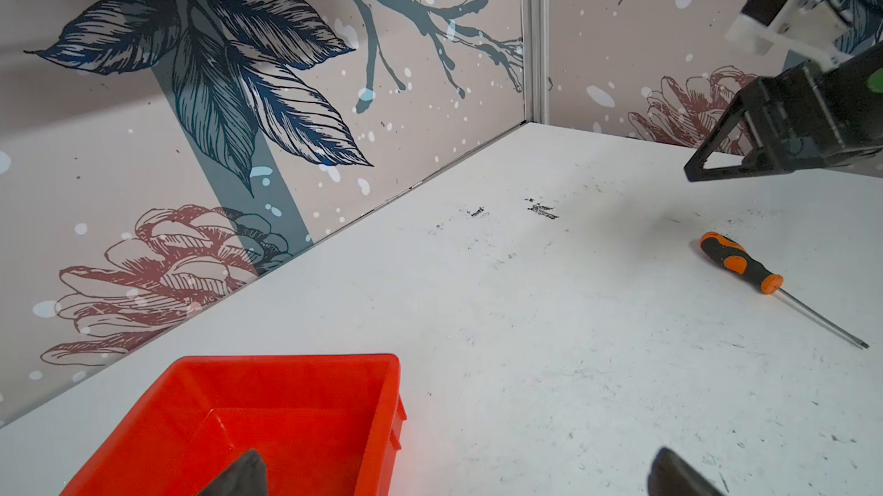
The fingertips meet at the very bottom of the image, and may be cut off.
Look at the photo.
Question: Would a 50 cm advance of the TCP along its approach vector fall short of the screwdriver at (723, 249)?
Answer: no

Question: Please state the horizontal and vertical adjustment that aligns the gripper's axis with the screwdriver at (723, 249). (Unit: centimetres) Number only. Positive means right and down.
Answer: [28.0, 8.9]

